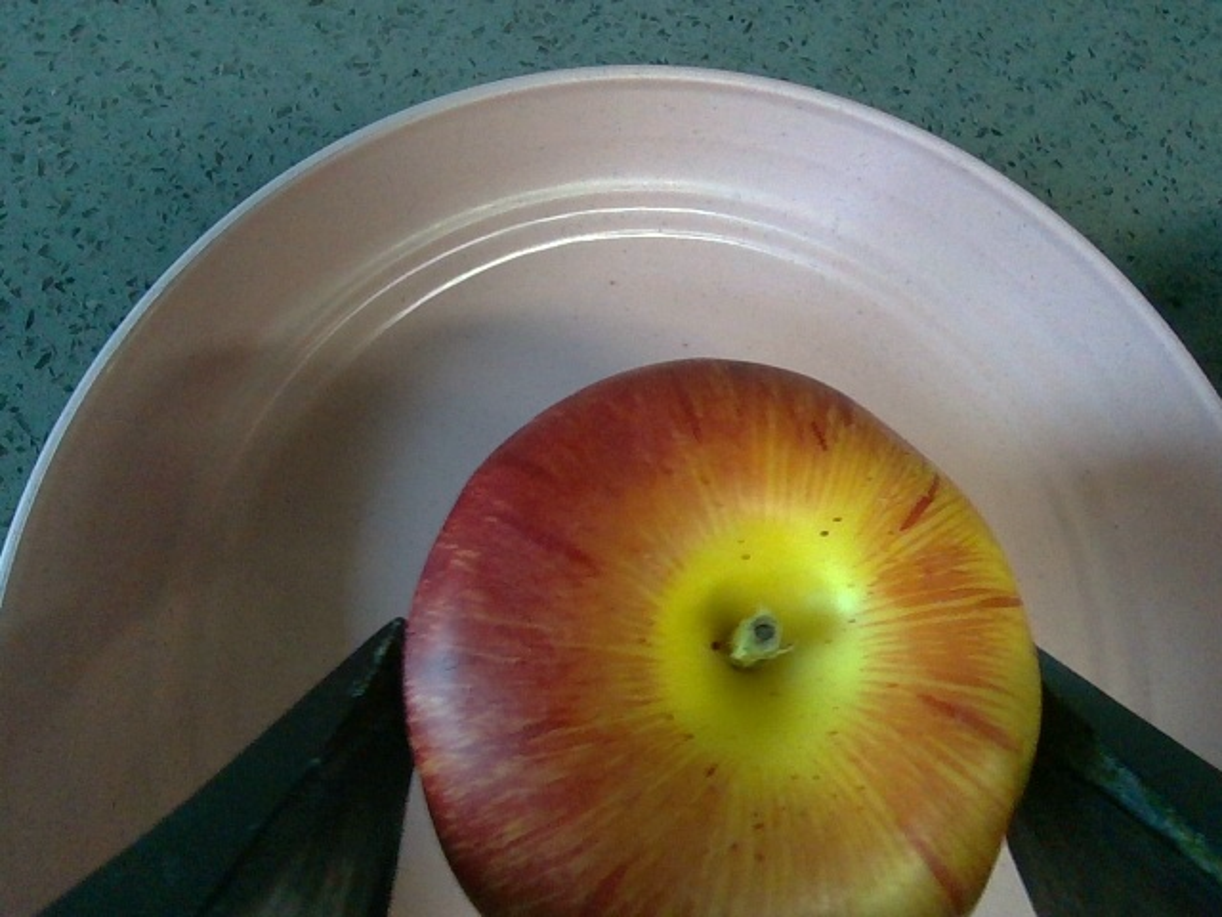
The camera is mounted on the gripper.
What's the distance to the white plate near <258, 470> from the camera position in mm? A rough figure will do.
approximately 126 mm
